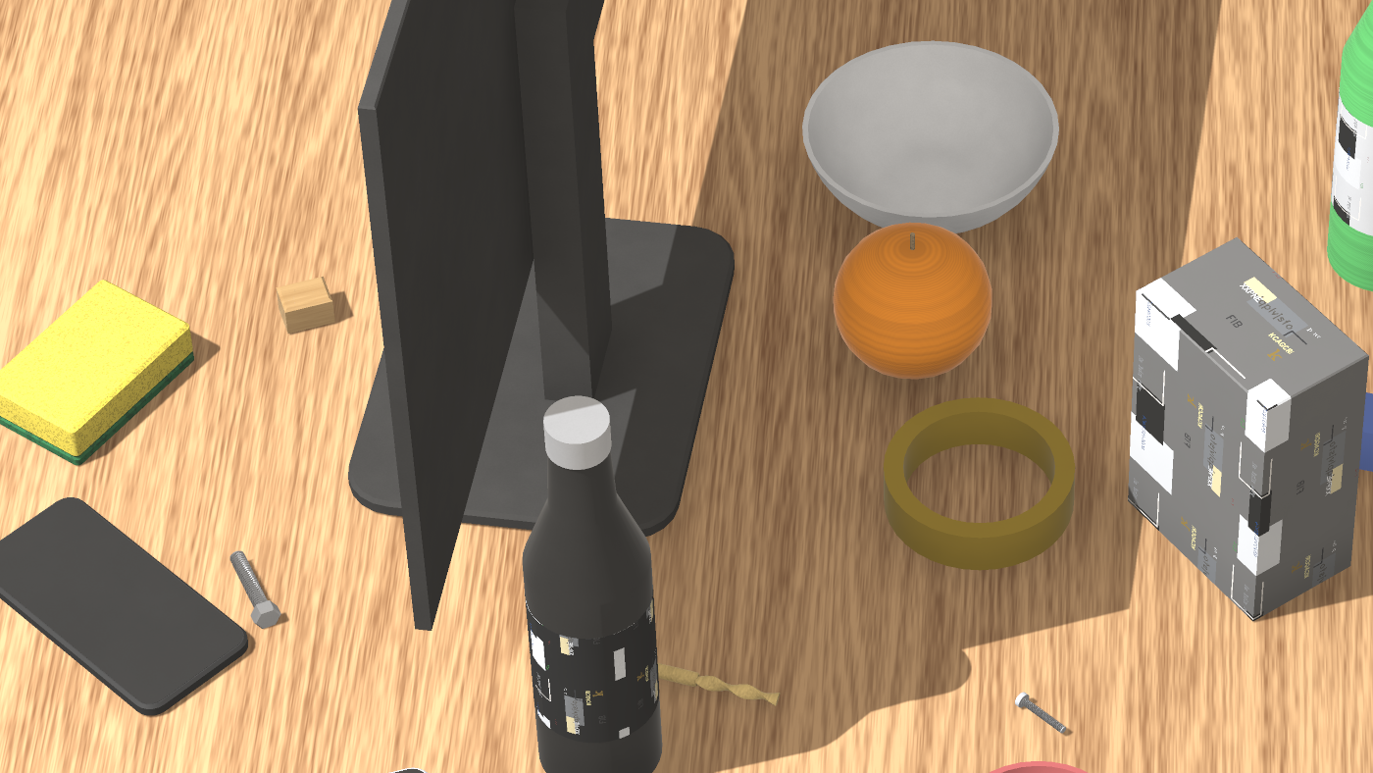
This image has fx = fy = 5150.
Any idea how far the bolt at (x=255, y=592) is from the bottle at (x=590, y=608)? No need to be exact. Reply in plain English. roughly 25 cm
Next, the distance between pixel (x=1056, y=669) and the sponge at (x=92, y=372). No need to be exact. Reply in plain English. It's about 52 cm.
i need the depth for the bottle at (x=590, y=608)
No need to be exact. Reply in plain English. Approximately 237 cm.
